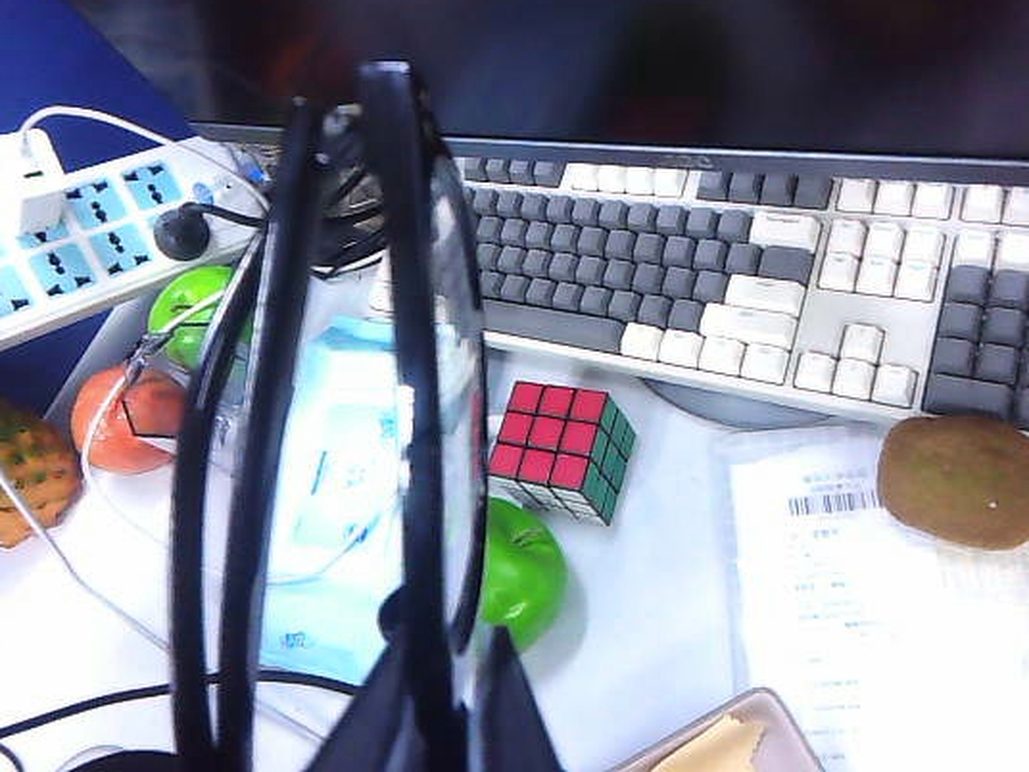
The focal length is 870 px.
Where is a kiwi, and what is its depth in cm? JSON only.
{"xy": [964, 481], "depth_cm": 37.9}
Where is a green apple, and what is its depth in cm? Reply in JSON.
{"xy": [523, 571], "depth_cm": 42.8}
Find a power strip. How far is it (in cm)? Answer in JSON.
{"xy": [64, 235], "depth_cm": 63.0}
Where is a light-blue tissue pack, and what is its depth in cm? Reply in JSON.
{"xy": [340, 486], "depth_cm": 52.2}
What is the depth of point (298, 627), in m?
0.49
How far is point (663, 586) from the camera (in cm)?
46.4
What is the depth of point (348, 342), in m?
0.58
